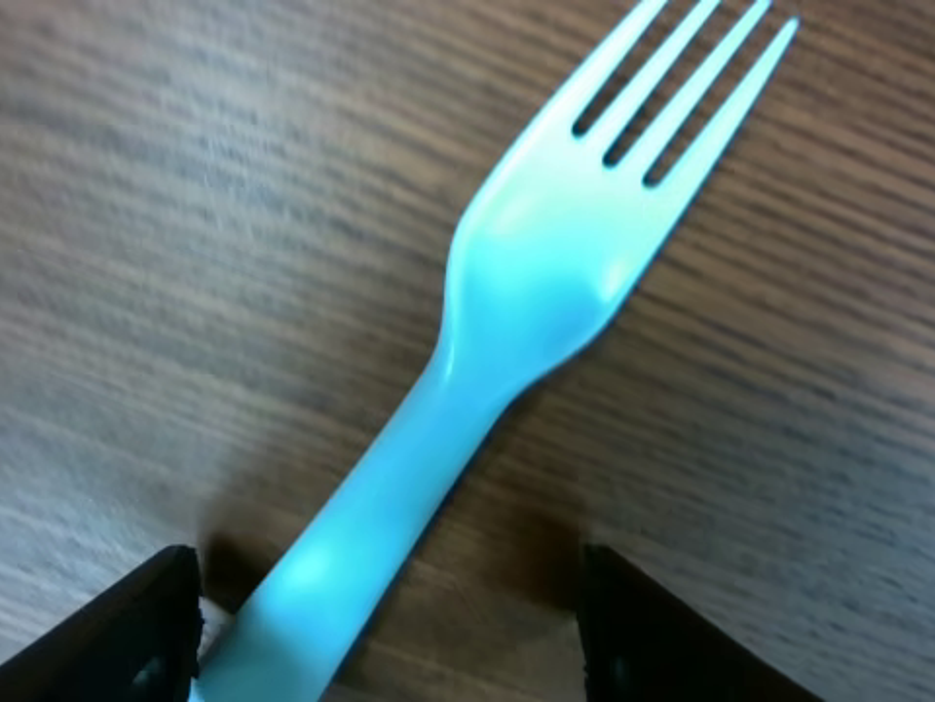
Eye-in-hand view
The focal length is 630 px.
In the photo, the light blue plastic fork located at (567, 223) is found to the right of the gripper.
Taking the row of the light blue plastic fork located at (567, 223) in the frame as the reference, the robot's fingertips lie below it.
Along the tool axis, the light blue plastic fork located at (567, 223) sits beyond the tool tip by 0.8 in.
